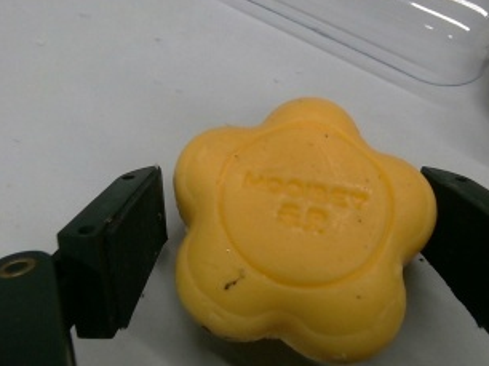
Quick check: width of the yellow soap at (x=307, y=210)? 2.3 inches.
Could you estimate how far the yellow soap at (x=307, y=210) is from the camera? 2.9 inches.
